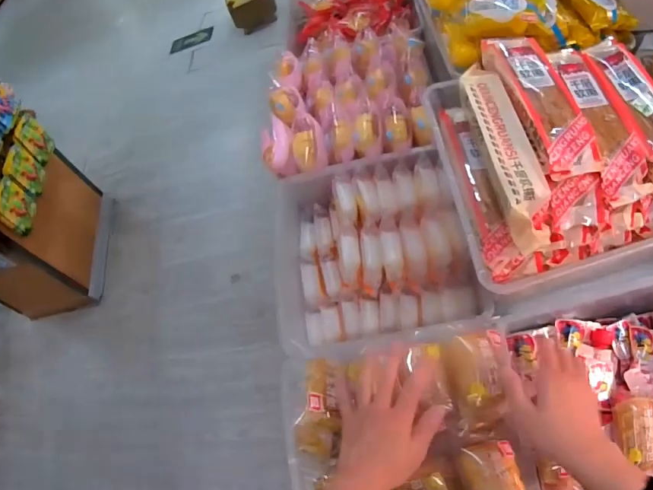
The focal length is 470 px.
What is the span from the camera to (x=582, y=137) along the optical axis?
435 mm

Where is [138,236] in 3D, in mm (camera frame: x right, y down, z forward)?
(-855, -34, 1980)

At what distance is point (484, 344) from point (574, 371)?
0.11 meters

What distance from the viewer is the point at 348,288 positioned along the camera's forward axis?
726 mm

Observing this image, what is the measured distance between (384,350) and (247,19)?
2.25 meters

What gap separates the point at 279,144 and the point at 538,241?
1.497 feet

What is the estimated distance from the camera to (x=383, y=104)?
2.414ft

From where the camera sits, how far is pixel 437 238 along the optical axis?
0.65 meters

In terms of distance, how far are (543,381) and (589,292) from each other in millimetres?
221

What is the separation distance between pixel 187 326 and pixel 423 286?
4.221 feet

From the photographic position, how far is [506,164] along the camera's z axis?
0.45 metres

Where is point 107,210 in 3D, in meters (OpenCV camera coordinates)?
(-1.060, -0.152, 2.058)

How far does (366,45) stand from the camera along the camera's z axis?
0.82 m

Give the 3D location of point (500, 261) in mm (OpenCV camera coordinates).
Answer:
(192, 19, 492)

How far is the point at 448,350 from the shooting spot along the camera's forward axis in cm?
52.5

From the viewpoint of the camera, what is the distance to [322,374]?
1.867 ft

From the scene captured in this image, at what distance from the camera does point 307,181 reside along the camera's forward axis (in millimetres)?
753
